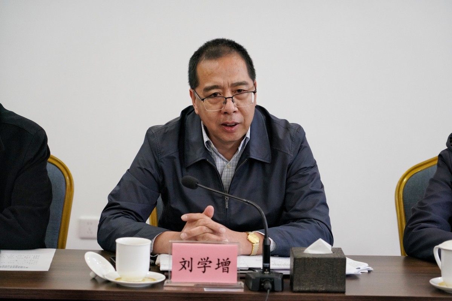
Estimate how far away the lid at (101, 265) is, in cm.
302.7
